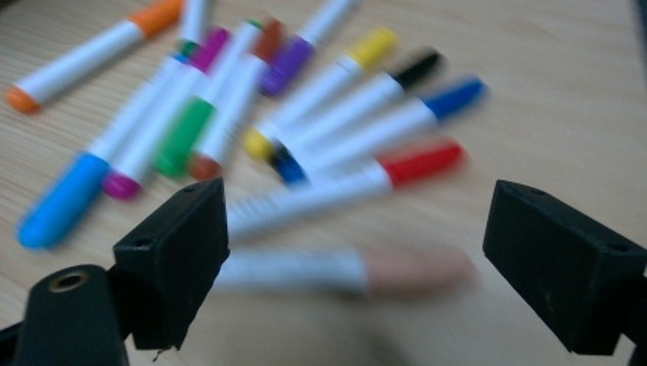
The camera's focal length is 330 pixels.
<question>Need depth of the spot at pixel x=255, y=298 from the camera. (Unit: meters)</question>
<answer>~0.139m.</answer>
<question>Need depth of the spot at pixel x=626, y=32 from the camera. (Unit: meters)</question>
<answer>~0.257m.</answer>
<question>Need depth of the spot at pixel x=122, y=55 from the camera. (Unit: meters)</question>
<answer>~0.229m.</answer>
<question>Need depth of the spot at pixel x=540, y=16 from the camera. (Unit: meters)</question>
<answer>~0.269m.</answer>
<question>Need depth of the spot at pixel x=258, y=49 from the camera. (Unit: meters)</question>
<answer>~0.211m.</answer>
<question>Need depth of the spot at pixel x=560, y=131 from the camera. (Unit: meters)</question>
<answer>~0.197m.</answer>
